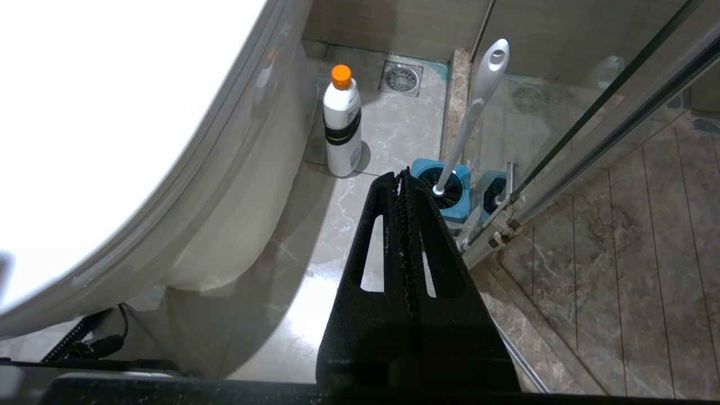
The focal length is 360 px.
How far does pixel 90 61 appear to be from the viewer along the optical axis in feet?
1.079

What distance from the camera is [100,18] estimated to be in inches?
13.66

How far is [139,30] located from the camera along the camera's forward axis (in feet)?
1.125

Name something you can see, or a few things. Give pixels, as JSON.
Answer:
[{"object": "floor drain", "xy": [401, 77]}, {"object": "pale marbled stone floor", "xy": [343, 208]}]
